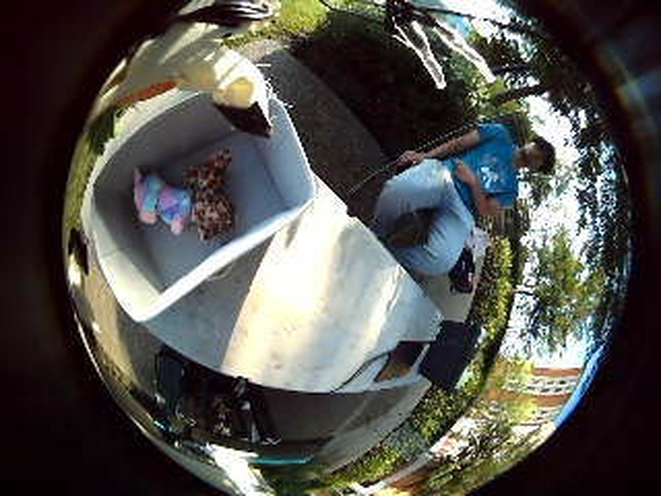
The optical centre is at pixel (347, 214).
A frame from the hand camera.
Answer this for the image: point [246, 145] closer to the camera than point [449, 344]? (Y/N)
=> Y.
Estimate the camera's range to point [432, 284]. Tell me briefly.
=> It's 182.7 cm away.
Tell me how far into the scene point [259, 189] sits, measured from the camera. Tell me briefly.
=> It's about 30.4 cm away.
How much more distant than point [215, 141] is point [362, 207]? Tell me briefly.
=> It's 90.8 cm deeper.
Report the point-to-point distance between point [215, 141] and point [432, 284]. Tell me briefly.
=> I'd say 233.2 cm.
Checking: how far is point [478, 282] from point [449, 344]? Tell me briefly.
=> Looks like 442.1 cm.
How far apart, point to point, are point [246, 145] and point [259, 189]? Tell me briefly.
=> Looks like 10.6 cm.
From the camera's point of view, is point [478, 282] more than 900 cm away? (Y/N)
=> N.
